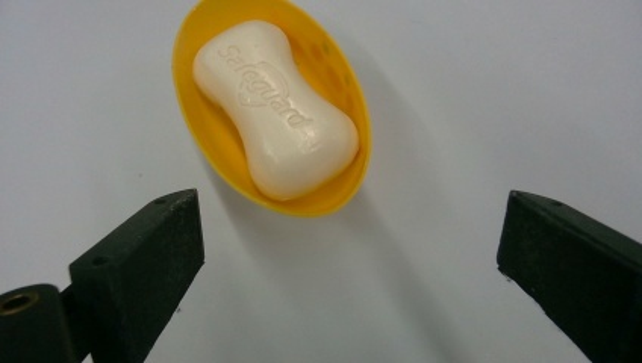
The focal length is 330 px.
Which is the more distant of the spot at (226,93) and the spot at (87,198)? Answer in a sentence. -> The more distant is the spot at (87,198).
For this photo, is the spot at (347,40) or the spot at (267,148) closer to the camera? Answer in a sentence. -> The spot at (267,148) is nearer.
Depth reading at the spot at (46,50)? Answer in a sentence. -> It's about 22.8 cm away.
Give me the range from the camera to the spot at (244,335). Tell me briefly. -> Around 16.3 cm.
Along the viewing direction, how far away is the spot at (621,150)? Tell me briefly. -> Estimated at 18.7 cm.
